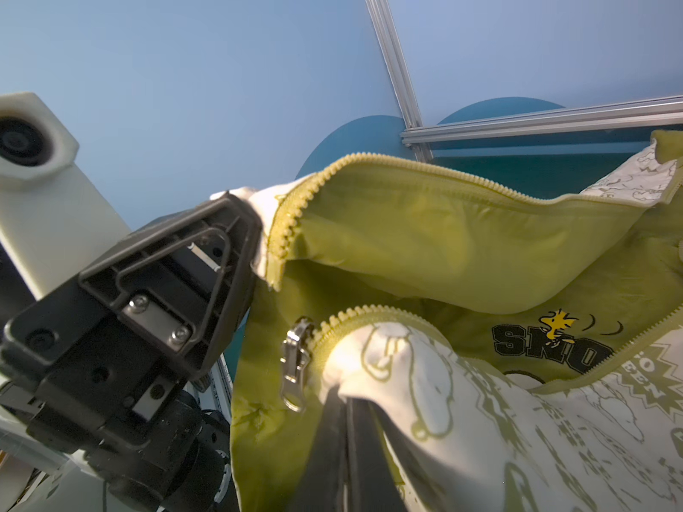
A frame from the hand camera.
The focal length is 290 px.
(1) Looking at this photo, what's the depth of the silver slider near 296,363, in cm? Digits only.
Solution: 10.2
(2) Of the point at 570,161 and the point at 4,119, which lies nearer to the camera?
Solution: point at 4,119
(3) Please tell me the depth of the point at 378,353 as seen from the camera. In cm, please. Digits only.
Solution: 8.7
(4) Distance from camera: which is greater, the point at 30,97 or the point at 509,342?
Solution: point at 509,342
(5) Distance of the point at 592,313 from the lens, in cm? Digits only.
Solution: 32.1
